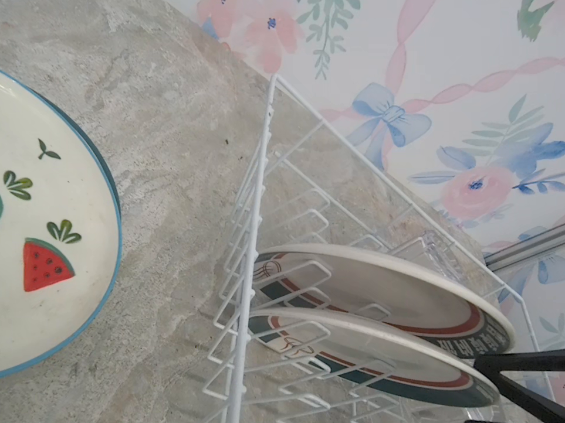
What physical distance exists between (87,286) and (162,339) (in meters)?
0.074

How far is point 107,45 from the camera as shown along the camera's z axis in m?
0.391

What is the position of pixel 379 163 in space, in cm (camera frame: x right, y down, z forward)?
(16.6, -7.4, 74.8)

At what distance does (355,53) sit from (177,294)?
1.396 feet

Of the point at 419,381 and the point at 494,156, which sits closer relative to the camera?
the point at 419,381

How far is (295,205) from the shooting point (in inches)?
19.71

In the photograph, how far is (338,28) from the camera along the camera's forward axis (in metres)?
0.563

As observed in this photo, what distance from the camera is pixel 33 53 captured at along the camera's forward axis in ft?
1.060

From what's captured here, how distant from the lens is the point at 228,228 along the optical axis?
1.292 ft

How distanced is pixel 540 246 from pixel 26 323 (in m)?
1.008

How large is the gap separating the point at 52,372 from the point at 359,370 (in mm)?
227

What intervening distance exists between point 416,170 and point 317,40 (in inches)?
12.37

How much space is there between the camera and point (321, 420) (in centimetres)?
36.0

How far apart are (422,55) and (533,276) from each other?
0.593m

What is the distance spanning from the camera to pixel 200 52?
0.504 m

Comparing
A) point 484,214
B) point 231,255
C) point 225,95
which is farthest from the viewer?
point 484,214

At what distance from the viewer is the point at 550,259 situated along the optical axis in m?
0.930

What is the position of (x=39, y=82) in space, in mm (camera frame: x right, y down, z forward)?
(-201, -99, 314)

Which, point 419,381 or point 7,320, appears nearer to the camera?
point 7,320

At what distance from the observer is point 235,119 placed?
0.492m

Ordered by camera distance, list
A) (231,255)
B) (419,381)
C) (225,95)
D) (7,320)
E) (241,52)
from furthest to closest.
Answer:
(241,52) > (225,95) > (231,255) > (419,381) > (7,320)

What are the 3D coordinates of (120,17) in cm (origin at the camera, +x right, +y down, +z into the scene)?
(-17.5, -19.0, 42.6)

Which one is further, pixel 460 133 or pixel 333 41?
pixel 460 133
